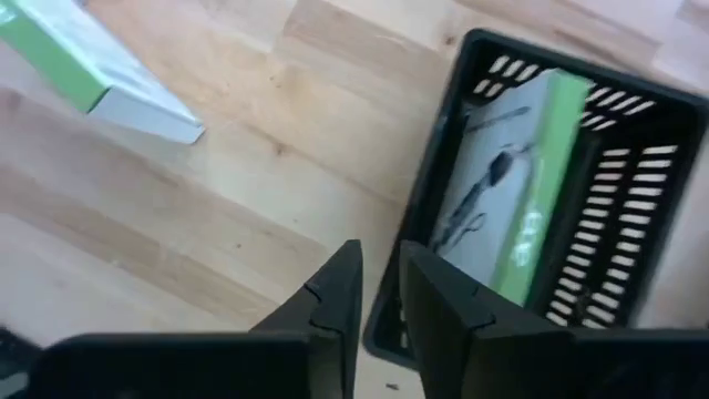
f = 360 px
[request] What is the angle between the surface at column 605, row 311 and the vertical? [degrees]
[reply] 9
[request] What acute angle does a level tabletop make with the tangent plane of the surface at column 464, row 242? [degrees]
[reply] 78
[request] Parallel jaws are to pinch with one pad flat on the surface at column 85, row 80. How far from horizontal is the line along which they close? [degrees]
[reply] 89
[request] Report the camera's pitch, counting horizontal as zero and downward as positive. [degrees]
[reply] 87
